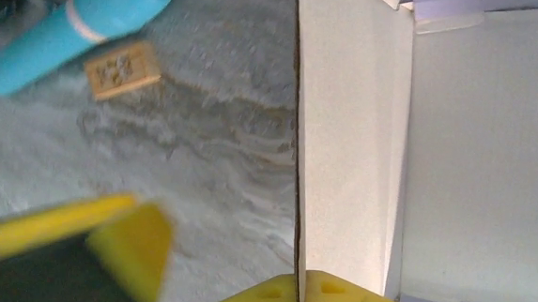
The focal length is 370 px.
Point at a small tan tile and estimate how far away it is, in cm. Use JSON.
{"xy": [124, 70], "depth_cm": 28.3}
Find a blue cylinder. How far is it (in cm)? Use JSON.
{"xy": [84, 16], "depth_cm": 25.3}
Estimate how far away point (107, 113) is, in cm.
31.5
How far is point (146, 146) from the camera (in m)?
0.31
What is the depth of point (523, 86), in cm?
20.6
